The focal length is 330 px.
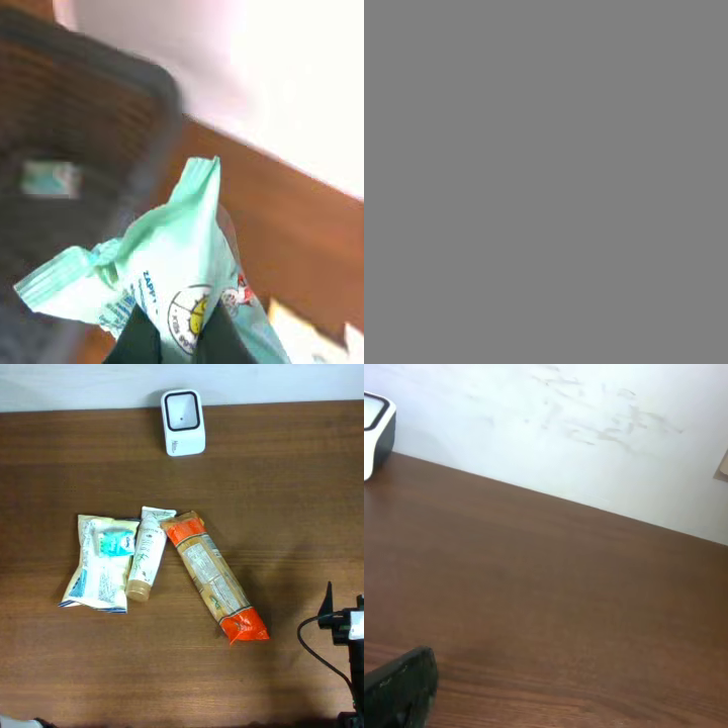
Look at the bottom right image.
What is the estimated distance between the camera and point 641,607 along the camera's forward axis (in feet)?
1.35

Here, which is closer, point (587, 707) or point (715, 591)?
point (587, 707)

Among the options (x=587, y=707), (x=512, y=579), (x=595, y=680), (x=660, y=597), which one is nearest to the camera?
(x=587, y=707)

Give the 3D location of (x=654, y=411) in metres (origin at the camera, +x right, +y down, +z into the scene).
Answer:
(0.186, -0.231, 0.537)

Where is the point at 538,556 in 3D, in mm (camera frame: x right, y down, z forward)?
(-8, 14, 448)

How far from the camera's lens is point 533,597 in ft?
1.24

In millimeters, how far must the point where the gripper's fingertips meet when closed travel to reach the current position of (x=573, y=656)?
237

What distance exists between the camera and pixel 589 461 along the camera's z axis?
1.942 feet

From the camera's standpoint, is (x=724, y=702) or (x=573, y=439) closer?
(x=724, y=702)

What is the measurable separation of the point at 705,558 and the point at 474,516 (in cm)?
41.9

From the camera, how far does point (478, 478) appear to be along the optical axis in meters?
0.61

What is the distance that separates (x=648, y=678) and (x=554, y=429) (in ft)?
1.39

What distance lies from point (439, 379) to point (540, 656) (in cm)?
45.8

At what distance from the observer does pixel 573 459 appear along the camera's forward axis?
0.59 meters

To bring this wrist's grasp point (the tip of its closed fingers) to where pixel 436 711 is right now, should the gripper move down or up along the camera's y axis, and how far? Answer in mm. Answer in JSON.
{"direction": "down", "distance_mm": 84}

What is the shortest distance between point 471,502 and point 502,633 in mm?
264

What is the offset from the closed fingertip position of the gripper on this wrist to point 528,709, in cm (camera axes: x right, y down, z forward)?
(-2.7, 9.5, 17.1)

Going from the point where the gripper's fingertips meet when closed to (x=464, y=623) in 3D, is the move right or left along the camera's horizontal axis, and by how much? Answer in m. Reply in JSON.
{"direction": "left", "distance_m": 0.089}

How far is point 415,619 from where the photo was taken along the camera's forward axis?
315 mm

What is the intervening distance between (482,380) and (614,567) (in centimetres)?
36.0

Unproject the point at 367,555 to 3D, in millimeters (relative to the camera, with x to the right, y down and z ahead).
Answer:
(-182, 10, 370)

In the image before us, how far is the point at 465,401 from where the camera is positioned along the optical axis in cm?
55.3

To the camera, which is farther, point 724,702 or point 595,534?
point 595,534

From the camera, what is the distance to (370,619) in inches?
11.95

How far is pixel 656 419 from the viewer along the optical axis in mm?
544

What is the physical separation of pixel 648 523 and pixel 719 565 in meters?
0.16

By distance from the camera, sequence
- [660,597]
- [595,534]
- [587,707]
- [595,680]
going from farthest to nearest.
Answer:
[595,534] > [660,597] > [595,680] > [587,707]
